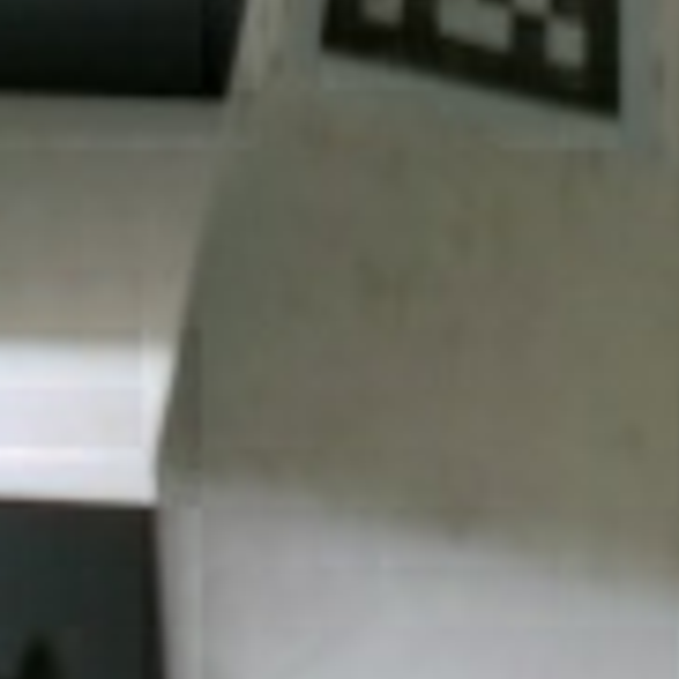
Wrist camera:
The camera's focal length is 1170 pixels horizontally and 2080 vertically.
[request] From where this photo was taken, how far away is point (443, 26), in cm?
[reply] 7.7 centimeters
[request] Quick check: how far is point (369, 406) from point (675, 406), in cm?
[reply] 1.7 centimeters
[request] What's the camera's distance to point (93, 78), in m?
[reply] 0.192 meters
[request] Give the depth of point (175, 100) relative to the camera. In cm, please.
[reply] 19.0 centimeters
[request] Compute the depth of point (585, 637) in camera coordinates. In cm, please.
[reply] 6.3 centimeters
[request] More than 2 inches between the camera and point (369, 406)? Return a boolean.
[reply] true
